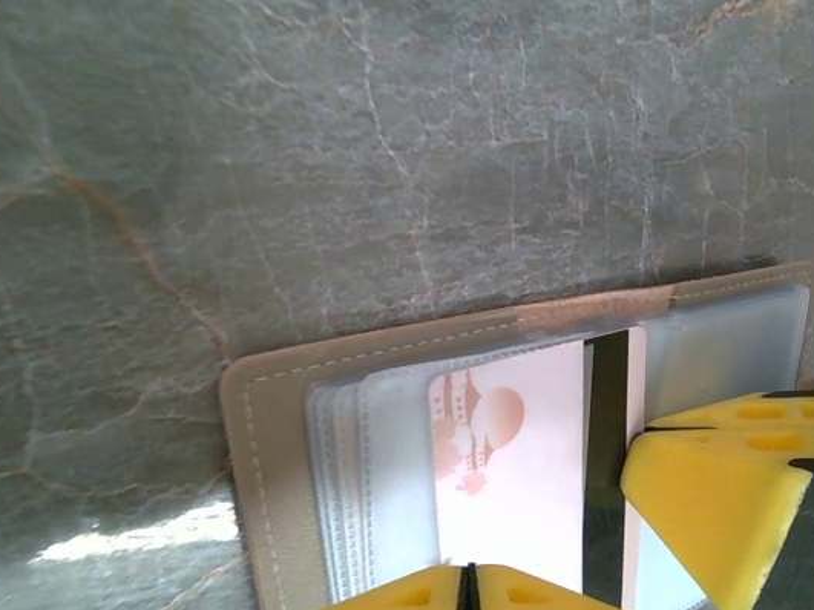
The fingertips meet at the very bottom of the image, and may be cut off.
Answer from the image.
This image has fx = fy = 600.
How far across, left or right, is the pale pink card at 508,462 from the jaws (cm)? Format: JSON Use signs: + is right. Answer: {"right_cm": 0.9}
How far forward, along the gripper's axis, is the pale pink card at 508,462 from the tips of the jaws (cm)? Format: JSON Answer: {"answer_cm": 3.9}
